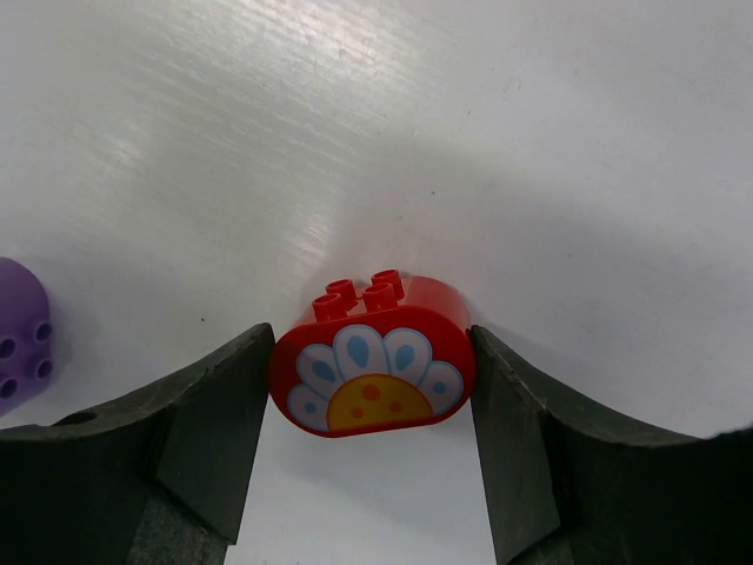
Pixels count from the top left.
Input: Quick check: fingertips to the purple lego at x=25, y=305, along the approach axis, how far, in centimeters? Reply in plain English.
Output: The axial distance from the jaws to the purple lego at x=25, y=305 is 1.9 cm.
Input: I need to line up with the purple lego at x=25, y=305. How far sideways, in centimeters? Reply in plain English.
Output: With respect to the gripper tips, the lateral displacement of the purple lego at x=25, y=305 is 12.9 cm left.
